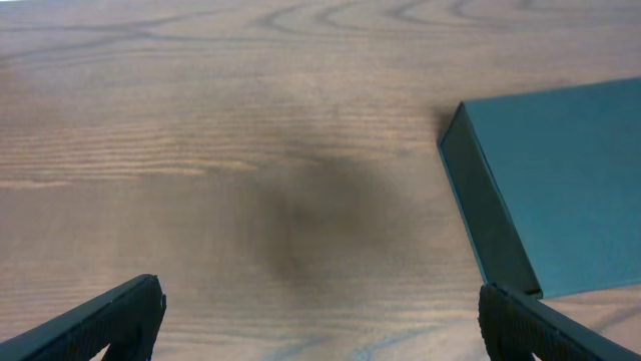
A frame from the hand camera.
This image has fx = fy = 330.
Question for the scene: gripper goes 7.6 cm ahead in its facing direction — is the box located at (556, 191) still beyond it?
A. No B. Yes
B
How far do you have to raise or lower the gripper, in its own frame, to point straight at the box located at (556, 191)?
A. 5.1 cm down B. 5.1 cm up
A
